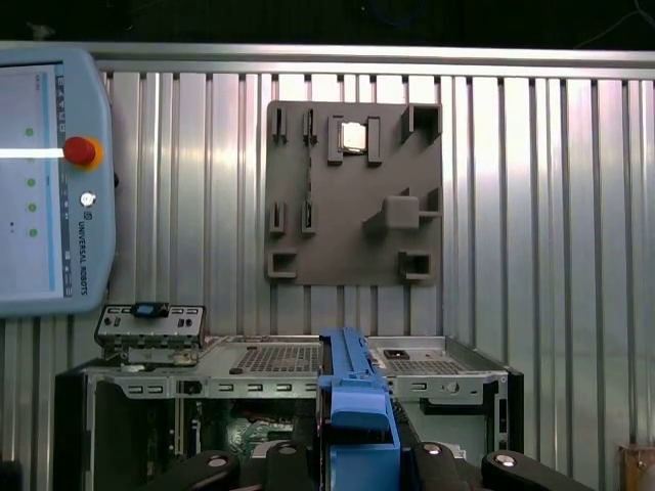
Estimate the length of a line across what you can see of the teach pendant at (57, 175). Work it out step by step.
Physical size ≈ 29.2 cm
Opposite edges: (57, 47), (57, 313)
Size in pixels = 313 − 47 = 266 px
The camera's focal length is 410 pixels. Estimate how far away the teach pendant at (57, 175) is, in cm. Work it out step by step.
Distance from the camera = focal length × physical size ÷ size in pixels = 410 × 29.2 ÷ 266 = 45.0 cm
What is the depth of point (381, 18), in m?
1.326
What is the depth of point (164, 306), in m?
0.347
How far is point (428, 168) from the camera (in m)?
0.481
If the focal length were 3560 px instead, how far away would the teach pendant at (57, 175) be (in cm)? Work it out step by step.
Distance from the camera = focal length × physical size ÷ size in pixels = 3560 × 29.2 ÷ 266 = 390.8 cm
